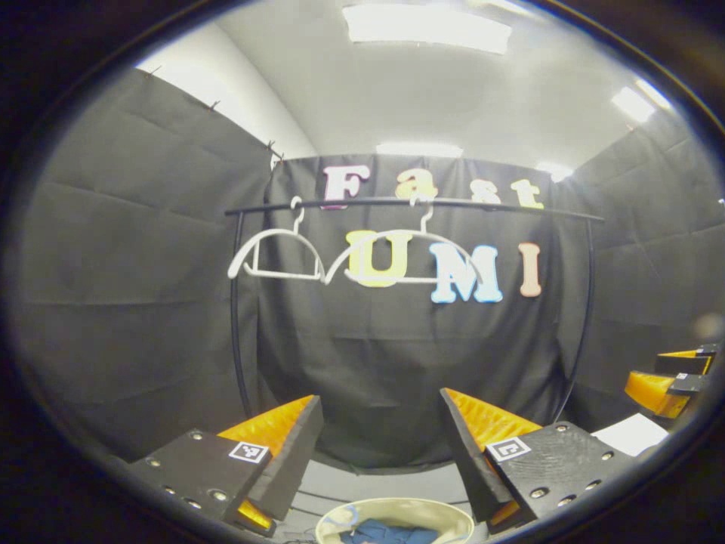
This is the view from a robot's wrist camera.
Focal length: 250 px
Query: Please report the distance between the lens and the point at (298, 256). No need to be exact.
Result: 126 centimeters
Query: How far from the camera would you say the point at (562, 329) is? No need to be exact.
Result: 80 centimeters
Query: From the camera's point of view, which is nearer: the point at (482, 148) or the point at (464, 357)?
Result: The point at (464, 357)
